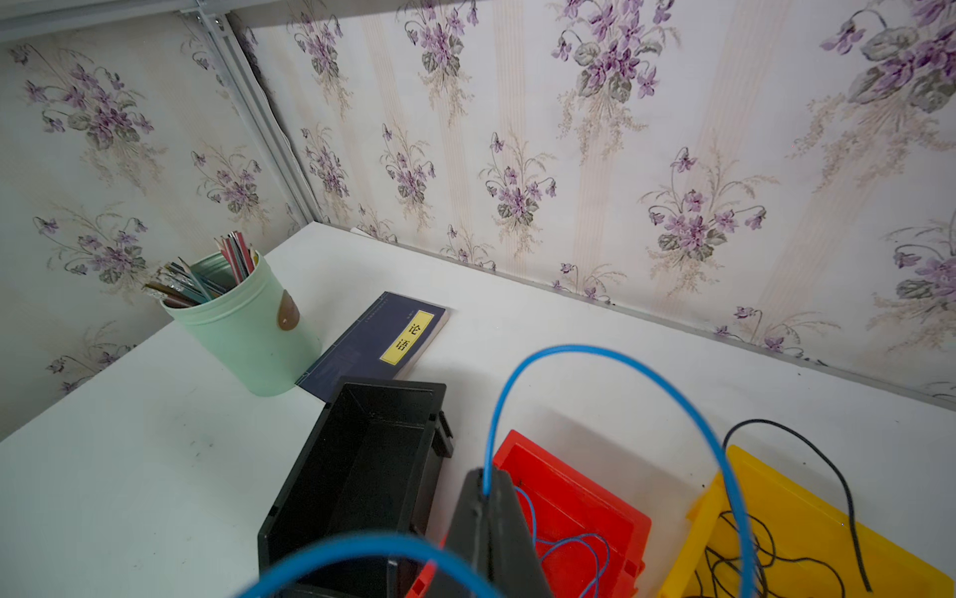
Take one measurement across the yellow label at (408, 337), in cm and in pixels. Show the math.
Real span ≈ 9.0 cm
Endpoints: (387, 363), (428, 313)
Span in pixels = √((428 − 387)² + (363 − 313)²) = 65 px
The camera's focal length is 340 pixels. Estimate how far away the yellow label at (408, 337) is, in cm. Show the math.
Depth = focal length × real span ÷ span in pixels = 340 × 9.0 ÷ 65 = 47.1 cm
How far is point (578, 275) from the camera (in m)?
0.52
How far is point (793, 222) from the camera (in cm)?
34.7
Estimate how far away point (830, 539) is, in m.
0.23
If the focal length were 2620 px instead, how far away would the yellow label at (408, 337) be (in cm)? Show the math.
Depth = focal length × real span ÷ span in pixels = 2620 × 9.0 ÷ 65 = 362.8 cm
